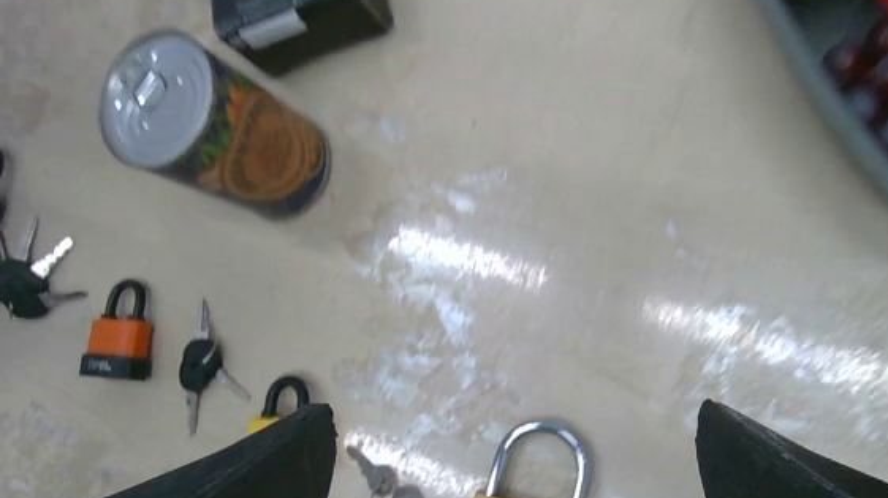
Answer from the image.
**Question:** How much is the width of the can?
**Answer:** 67 millimeters.

